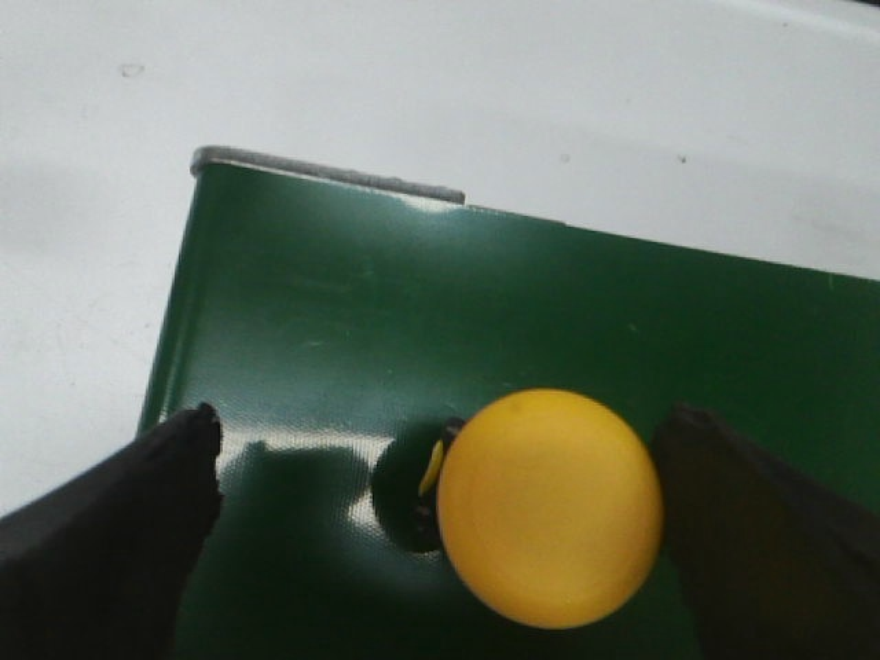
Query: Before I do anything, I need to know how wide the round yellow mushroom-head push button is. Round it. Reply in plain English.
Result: I'd say 4 centimeters.
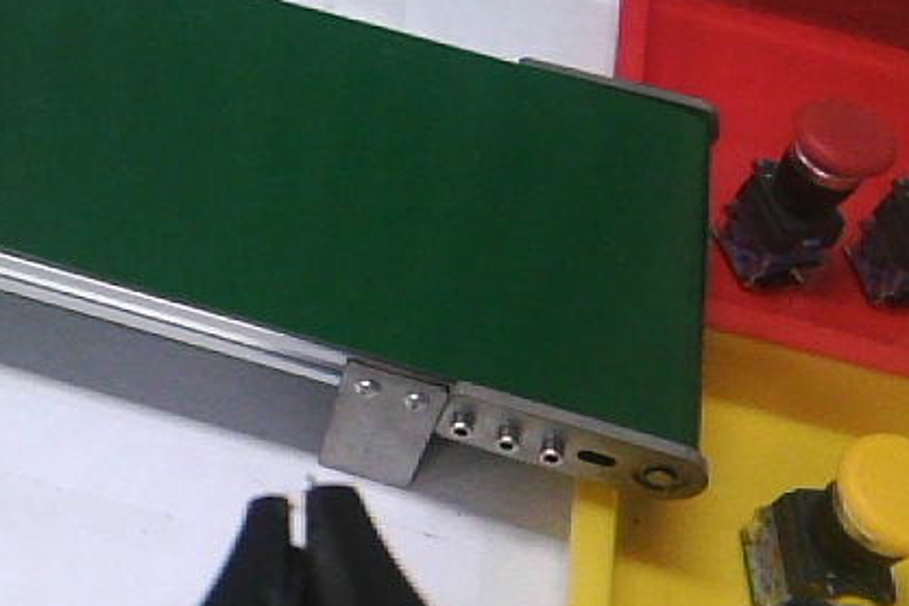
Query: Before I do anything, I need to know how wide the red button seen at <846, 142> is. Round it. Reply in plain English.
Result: I'd say 4 centimeters.
